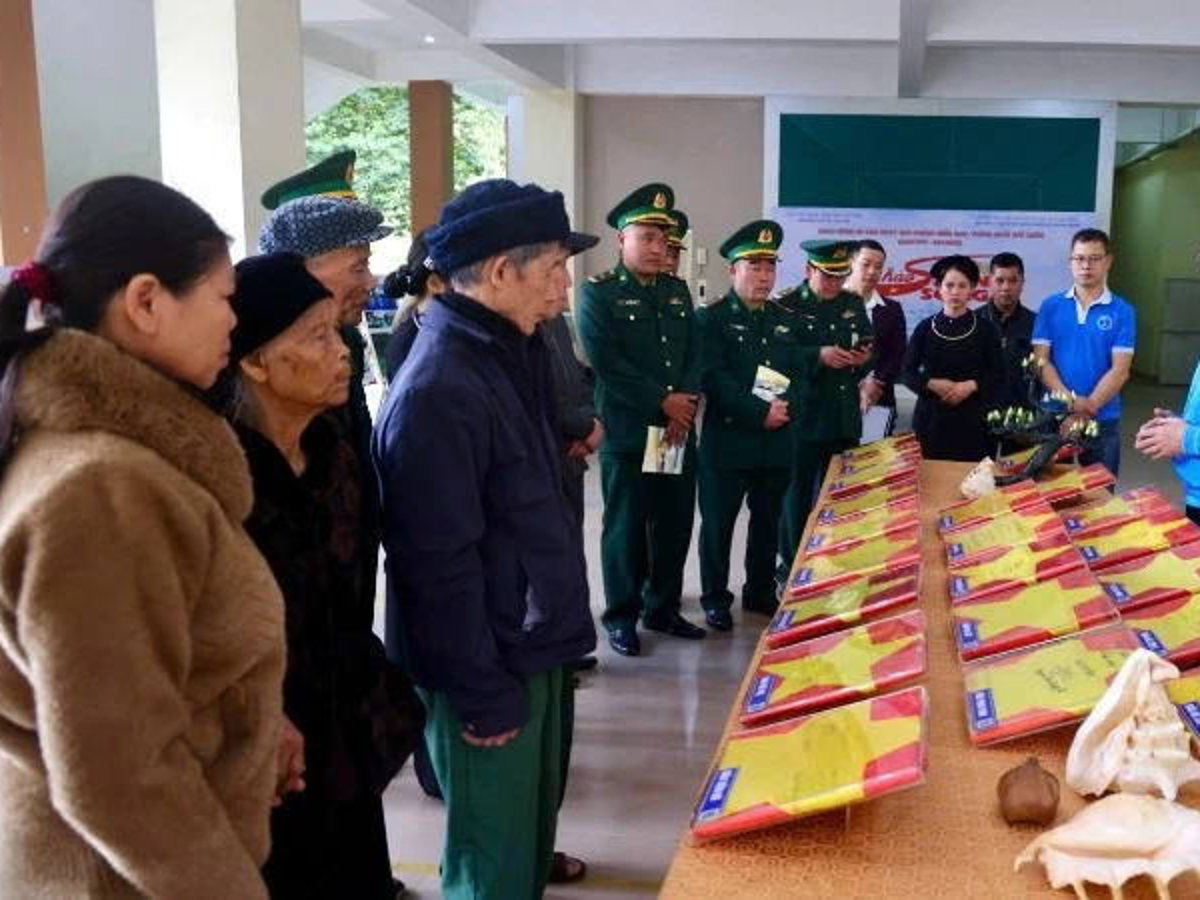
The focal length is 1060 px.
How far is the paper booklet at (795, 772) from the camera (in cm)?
119.6
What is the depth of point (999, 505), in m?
2.471
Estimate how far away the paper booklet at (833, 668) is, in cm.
148.7
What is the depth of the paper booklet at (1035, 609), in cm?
167.5
